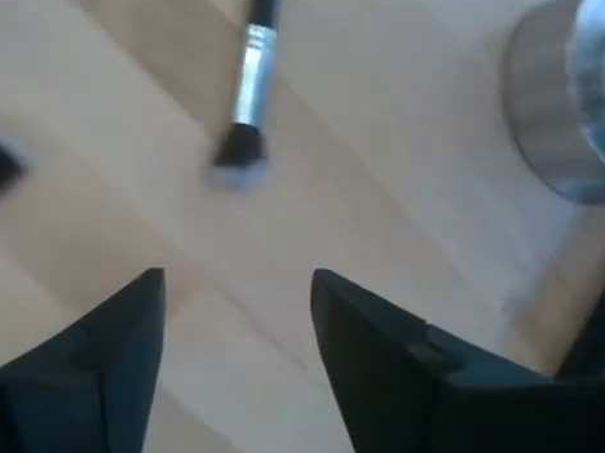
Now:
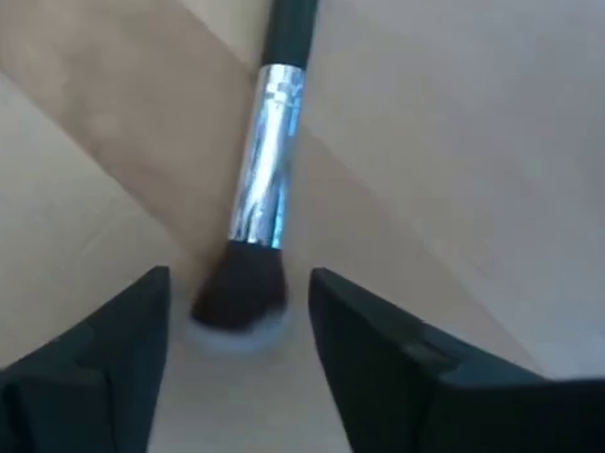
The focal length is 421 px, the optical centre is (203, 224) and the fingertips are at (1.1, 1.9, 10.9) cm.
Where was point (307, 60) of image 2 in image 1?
[277, 25]
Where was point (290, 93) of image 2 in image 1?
[266, 43]
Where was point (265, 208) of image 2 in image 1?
[252, 105]
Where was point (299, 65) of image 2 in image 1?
[271, 27]
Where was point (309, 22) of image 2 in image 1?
[277, 4]
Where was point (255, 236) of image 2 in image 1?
[247, 120]
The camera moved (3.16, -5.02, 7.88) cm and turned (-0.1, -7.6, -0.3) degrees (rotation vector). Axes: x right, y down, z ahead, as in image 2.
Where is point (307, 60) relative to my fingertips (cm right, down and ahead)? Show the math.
In image 1: (277, 25)
Lens distortion: small
Corrected for the turn = (277, 25) rotated by (0.1, 7.6, 0.3) degrees = (337, 18)
Disparity in y = 18 - 60 = -42 px
Pixels from centre = 18 - 224 = -206 px
Depth = (focal length * move down - pixels from centre * move ahead) / disparity = (421 * (-5.02) - (-206) * 7.88) / (-42) = (-2113.42 - (-1623.28)) / (-42) = -490.14 / (-42) = 11.7 cm
Right of the camera = (x - centre x) * depth / focal length = (307 - 203) * 11.7 / 421 = 2.9 cm
Down from the camera = (y - centre y) * depth / focal length = (60 - 224) * 11.7 / 421 = -4.6 cm
Offset = (right, down, depth) - fingertips = (2.9, -4.6, 11.7) - (1.1, 1.9, 10.9) = (1.8, -6.5, 0.8) cm
Is that point where the fingertips would close? no
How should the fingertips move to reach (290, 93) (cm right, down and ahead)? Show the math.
In image 1: (266, 43)
Lens distortion: small
Corrected for the turn = (266, 43) rotated by (0.1, 7.6, 0.3) degrees = (326, 37)
Disparity in y = 37 - 93 = -56 px
Pixels from centre = 37 - 224 = -187 px
Depth = (focal length * move down - pixels from centre * move ahead) / disparity = (421 * (-5.02) - (-187) * 7.88) / (-56) = (-2113.42 - (-1473.56)) / (-56) = -639.86 / (-56) = 11.4 cm
Right of the camera = (x - centre x) * depth / focal length = (290 - 203) * 11.4 / 421 = 2.4 cm
Down from the camera = (y - centre y) * depth / focal length = (93 - 224) * 11.4 / 421 = -3.5 cm
Offset = (right, down, depth) - fingertips = (2.4, -3.5, 11.4) - (1.1, 1.9, 10.9) = (1.3, -5.4, 0.5) cm
Is that point where the fingertips would close? no
